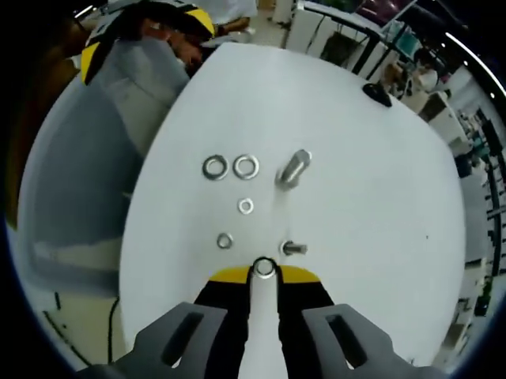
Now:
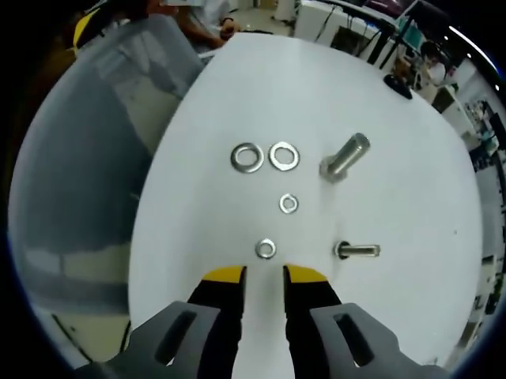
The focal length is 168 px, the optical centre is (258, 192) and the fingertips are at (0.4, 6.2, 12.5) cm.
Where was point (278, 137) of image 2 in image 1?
[243, 150]
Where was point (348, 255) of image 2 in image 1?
[291, 252]
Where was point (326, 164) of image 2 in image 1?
[280, 174]
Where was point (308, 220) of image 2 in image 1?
[261, 221]
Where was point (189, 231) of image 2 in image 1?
[168, 227]
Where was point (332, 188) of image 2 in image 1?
[284, 194]
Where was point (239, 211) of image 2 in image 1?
[206, 211]
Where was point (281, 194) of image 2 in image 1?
[240, 198]
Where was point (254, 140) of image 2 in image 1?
[223, 152]
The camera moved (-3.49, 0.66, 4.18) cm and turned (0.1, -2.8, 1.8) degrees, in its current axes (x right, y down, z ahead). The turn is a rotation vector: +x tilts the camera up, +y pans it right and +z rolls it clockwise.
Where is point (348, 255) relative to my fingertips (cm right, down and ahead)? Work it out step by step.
In image 1: (291, 252)
Lens distortion: too large to triangulate
Estimated depth: about 13.4 cm
Right of the camera: about 8.5 cm
Down from the camera: about 5.9 cm
Offset = (right, down, depth) - fingertips = (8.5, 5.9, 13.4) - (0.4, 6.2, 12.5) = (8.1, -0.3, 0.9) cm
Between the fingers? no
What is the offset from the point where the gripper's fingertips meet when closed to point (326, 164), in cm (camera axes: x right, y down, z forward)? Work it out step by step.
In image 1: (280, 174)
Lens distortion: too large to triangulate
Estimated depth: about 17.2 cm
Right of the camera: about 7.5 cm
Down from the camera: about -3.1 cm
Offset = (right, down, depth) - fingertips = (7.5, -3.1, 17.2) - (0.4, 6.2, 12.5) = (7.1, -9.3, 4.7) cm
Between the fingers? no
